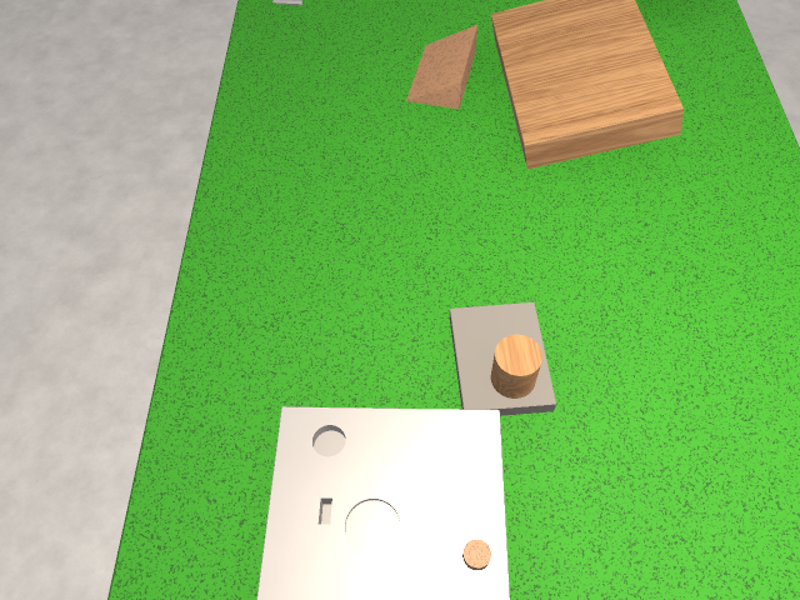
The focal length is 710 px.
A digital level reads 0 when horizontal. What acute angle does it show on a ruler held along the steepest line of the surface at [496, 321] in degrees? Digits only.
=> 0
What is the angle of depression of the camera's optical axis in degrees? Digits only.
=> 56
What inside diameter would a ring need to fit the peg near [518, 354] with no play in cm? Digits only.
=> 3
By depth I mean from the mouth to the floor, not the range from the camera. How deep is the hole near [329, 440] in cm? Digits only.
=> 1
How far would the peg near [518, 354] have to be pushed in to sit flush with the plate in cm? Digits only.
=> 3
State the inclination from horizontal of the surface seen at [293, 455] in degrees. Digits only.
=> 0
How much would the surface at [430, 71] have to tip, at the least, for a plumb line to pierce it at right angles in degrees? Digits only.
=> 31
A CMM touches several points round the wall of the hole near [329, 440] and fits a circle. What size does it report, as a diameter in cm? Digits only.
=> 2
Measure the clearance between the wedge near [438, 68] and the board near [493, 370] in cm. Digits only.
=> 22
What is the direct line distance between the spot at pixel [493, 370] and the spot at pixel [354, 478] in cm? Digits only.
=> 12
